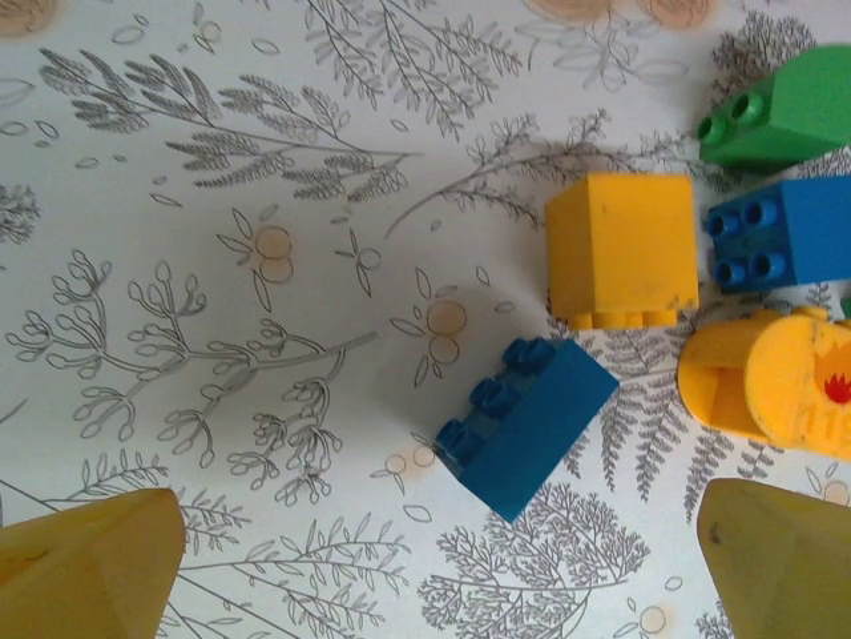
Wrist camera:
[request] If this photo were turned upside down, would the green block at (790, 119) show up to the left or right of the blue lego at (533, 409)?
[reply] left
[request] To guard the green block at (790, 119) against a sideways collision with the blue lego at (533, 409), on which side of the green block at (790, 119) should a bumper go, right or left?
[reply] left
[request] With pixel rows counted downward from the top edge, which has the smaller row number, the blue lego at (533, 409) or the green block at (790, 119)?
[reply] the green block
